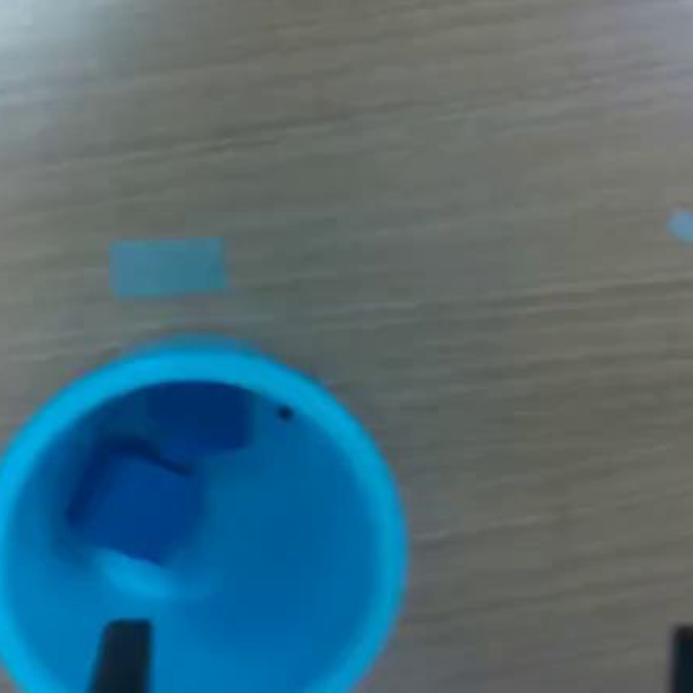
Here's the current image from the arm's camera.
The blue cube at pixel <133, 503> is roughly 4 centimetres across.
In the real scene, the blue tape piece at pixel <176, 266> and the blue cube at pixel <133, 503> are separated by 7 centimetres, point to point.
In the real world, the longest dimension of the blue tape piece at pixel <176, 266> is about 3 centimetres.
